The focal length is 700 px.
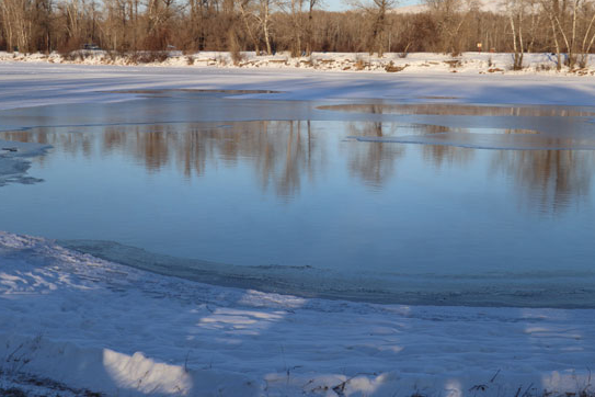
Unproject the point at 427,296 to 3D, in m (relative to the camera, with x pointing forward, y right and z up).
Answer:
(5.99, 1.10, -0.83)

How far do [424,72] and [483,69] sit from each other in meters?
3.79

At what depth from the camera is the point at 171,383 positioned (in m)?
3.83

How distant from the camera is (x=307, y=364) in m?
4.17

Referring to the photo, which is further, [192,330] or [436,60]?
[436,60]

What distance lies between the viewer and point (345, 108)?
23458mm

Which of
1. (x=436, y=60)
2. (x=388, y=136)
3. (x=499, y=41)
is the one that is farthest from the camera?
(x=499, y=41)

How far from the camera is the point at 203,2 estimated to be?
72454 millimetres

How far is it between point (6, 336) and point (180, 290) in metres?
1.79

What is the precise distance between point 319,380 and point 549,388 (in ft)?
4.09

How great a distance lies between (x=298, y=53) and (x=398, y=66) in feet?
37.6

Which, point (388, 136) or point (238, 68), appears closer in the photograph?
point (388, 136)

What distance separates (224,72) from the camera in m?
45.9

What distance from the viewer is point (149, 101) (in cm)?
2503

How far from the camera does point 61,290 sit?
5.75 metres

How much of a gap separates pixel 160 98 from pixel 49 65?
35.7m

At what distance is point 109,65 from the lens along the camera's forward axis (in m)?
59.1

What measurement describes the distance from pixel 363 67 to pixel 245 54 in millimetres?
11945

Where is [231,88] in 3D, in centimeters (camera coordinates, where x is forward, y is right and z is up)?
(3251, -305, 511)

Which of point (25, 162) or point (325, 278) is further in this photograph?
point (25, 162)

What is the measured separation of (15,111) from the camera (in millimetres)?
20790

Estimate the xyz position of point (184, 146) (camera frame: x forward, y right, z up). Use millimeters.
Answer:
(14356, -2308, 1065)

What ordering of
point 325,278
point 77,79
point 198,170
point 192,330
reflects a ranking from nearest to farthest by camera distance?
point 192,330, point 325,278, point 198,170, point 77,79
